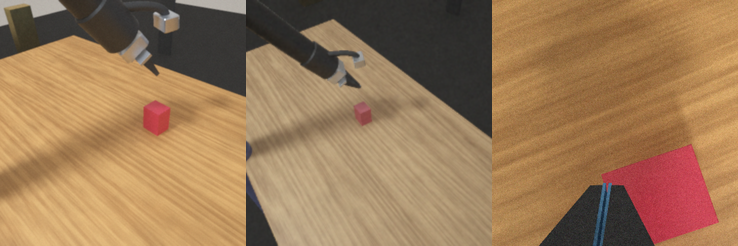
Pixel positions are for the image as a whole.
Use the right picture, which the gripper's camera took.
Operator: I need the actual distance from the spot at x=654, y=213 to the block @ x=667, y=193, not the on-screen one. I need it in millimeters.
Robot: 10mm.
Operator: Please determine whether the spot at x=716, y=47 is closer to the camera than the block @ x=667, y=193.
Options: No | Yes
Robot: No
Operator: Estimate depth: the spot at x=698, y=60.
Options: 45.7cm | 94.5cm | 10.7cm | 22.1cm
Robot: 22.1cm
